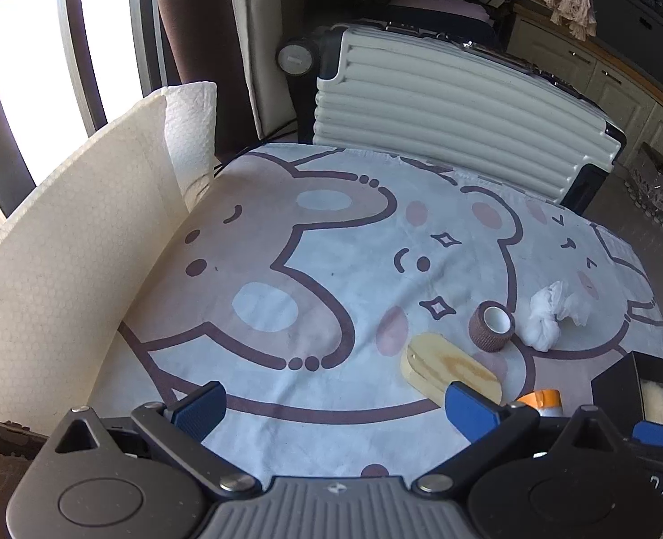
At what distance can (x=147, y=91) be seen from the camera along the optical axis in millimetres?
403

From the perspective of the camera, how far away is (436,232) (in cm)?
39.0

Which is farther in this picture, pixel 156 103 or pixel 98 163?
pixel 156 103

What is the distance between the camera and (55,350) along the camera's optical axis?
216 mm

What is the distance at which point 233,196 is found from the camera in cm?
41.5

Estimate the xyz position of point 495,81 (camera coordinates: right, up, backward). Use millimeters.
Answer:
(215, 259, -360)

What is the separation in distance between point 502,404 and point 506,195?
12.76 inches

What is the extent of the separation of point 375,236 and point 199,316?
0.680 ft

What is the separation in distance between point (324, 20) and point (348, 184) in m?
0.435

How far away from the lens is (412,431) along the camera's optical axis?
0.239 m

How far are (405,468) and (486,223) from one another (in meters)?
0.328

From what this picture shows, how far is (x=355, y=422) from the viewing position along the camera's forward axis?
242 mm

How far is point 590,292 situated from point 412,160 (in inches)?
12.54

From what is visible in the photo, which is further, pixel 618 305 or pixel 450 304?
pixel 618 305

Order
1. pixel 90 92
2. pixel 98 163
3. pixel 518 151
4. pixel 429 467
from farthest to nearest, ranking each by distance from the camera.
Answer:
pixel 518 151 > pixel 90 92 > pixel 98 163 > pixel 429 467

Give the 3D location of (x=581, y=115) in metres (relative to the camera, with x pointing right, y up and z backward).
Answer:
(0.358, 0.238, -0.349)

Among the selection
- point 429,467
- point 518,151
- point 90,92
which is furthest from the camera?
point 518,151

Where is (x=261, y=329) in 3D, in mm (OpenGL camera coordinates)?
(-63, -53, -293)

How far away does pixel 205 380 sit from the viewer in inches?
10.23

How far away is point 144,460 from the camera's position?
0.058 meters

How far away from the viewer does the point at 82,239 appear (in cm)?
24.3

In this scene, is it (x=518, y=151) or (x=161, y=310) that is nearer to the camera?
(x=161, y=310)

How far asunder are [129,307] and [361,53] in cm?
41.7
